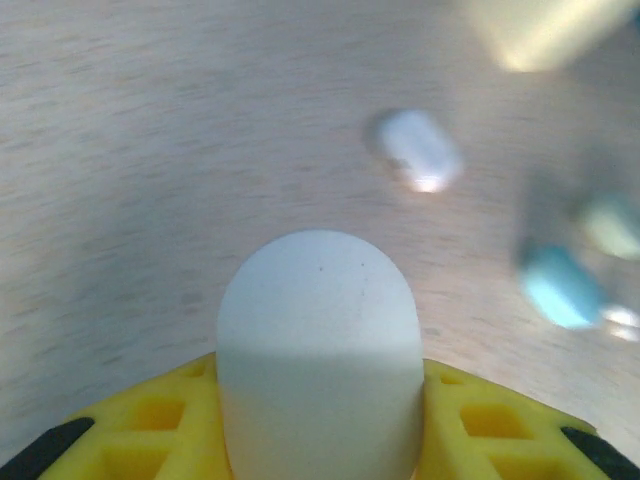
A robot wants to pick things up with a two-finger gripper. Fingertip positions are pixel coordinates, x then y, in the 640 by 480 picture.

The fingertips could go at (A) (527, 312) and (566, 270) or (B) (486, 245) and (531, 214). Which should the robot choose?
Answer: A

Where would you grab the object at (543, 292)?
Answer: [[536, 235], [565, 354]]

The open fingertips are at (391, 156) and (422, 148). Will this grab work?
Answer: No

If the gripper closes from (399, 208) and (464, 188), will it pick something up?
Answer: No

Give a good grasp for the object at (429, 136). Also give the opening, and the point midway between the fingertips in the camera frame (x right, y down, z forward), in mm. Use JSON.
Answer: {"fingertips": [[385, 107], [456, 196]], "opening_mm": 81, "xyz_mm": [72, -63, 277]}

